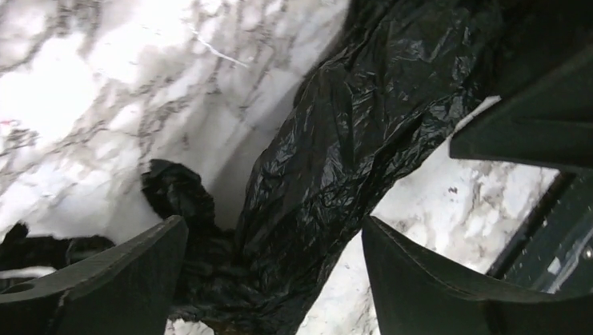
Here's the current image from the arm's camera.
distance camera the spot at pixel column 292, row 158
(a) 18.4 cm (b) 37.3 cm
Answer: a
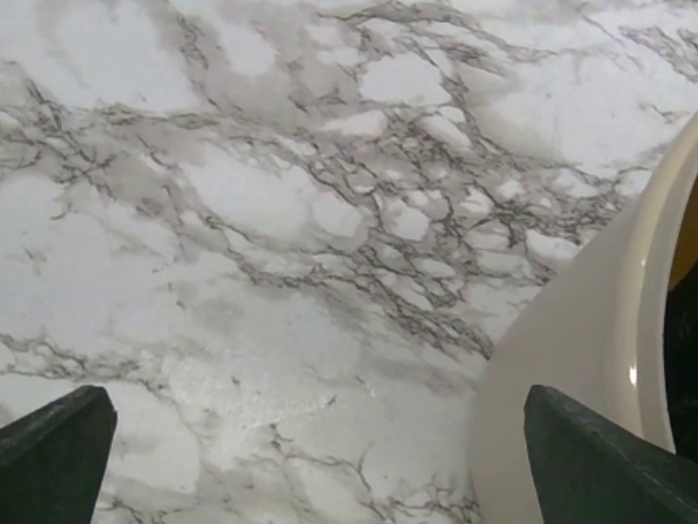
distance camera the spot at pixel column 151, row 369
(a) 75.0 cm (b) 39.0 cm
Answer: b
